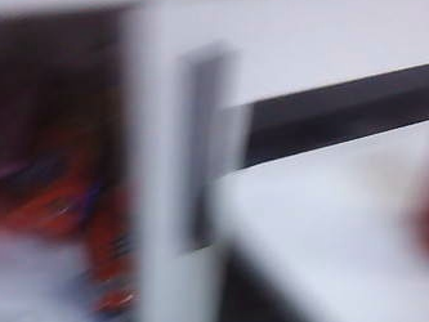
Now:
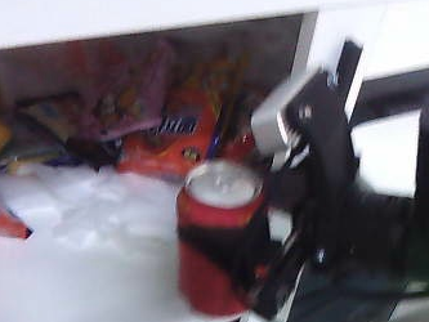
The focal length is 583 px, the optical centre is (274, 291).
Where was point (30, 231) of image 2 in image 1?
out of view
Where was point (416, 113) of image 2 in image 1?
[333, 145]
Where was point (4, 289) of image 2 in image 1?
out of view
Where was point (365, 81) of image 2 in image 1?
[255, 103]
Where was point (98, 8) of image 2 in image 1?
out of view
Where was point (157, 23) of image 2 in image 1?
out of view
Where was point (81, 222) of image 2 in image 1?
out of view
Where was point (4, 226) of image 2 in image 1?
out of view
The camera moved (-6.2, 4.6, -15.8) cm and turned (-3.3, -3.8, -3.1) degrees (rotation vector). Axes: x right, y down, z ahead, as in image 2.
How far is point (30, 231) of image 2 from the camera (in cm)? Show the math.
Match in image 1: out of view, so can't triangulate
Depth by eye: about 76.8 cm
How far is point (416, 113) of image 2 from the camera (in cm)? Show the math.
Match in image 1: (333, 145)
Lens distortion: small
Without the rotation = (333, 145) rotated by (3.3, 3.8, 3.1) degrees = (383, 112)
Disparity in x = 383 - 416 = -33 px
Pixels from centre = 383 - 274 = 109 px
Depth = (focal length * move right - pixels from centre * move ahead) / disparity = (583 * (-6.2) - 109 * (-15.8)) / (-33) = (-3614.6 - (-1722.2)) / (-33) = -1892.4 / (-33) = 57.3 cm
